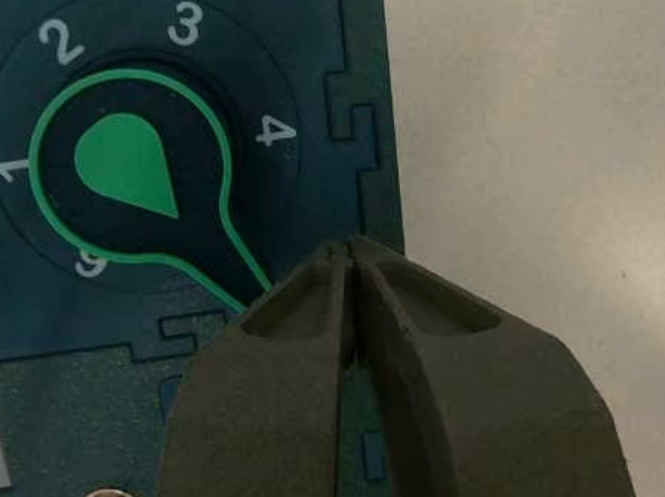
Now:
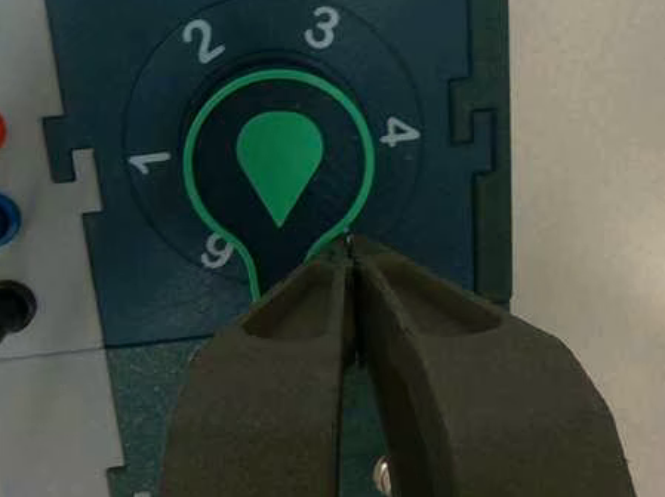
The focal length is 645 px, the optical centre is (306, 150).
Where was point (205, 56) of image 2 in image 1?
[64, 57]
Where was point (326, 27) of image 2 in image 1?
[190, 23]
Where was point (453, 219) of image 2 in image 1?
[339, 220]
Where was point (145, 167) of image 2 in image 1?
[10, 175]
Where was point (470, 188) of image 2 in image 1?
[354, 187]
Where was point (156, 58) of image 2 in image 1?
[12, 60]
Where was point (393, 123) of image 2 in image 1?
[268, 121]
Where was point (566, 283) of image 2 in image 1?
[501, 280]
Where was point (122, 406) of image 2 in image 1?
[4, 424]
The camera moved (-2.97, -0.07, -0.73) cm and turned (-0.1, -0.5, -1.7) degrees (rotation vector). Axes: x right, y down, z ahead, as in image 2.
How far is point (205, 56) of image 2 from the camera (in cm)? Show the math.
Same point in image 1: (64, 57)
Lens distortion: small
With the camera's turn undone = (64, 57) rotated by (0.1, 0.5, 1.7) degrees = (73, 49)
Disparity in x = 73 - 205 = -132 px
Pixels from centre = 73 - 306 = -233 px
Depth = (focal length · move right - pixels from centre · move ahead) / disparity = (645 · (-2.97) - (-233) · (-0.73)) / (-132) = (-1915.65 - 170.09) / (-132) = -2085.74 / (-132) = 15.8 cm
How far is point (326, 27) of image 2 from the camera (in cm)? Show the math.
Same point in image 1: (190, 23)
Lens distortion: small
With the camera's turn undone = (190, 23) rotated by (0.1, 0.5, 1.7) degrees = (200, 19)
Disparity in x = 200 - 326 = -126 px
Pixels from centre = 200 - 306 = -106 px
Depth = (focal length · move right - pixels from centre · move ahead) / disparity = (645 · (-2.97) - (-106) · (-0.73)) / (-126) = (-1915.65 - 77.38) / (-126) = -1993.03 / (-126) = 15.8 cm
